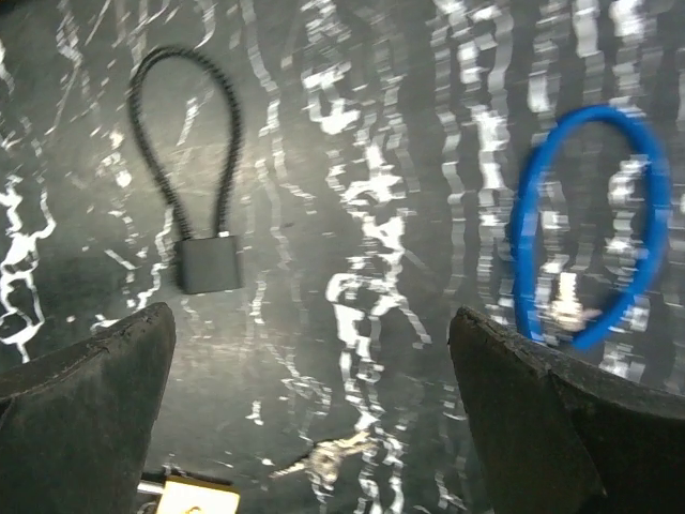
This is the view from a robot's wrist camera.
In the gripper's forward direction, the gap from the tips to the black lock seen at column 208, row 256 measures 0.096 m.
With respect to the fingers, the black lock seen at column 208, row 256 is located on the left.
